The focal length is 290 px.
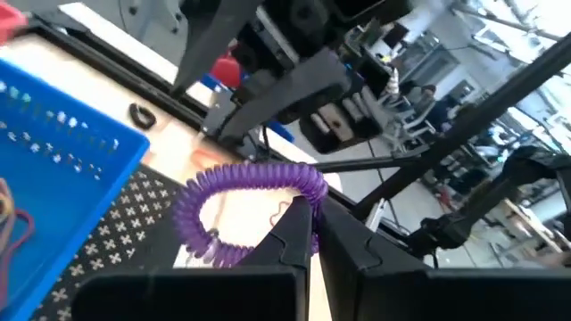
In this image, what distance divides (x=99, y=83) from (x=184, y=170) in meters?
0.213

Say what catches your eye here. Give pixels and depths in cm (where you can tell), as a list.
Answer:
- blue basket (53, 169): 20.4 cm
- purple coil ring (251, 191)

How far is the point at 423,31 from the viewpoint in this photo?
4.430 m

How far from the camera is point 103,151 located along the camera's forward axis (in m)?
0.206

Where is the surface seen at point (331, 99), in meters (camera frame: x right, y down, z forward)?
(0.026, -0.038, 0.172)

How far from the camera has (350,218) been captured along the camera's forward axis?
8.4cm

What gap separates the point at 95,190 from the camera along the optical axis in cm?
21.3

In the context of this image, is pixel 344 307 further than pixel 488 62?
No

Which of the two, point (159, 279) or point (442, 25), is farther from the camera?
point (442, 25)

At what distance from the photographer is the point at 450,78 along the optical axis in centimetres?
432.9

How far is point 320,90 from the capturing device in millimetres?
165

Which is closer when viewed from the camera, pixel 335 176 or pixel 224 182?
pixel 224 182

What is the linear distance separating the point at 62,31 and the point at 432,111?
4.766 metres

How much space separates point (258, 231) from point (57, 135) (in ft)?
1.147

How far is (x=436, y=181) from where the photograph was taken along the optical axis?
4374 millimetres

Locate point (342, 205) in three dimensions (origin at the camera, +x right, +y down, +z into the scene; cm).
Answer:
(13.6, 10.7, 72.7)

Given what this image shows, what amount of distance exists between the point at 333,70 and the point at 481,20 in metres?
5.363

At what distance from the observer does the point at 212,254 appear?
0.097m
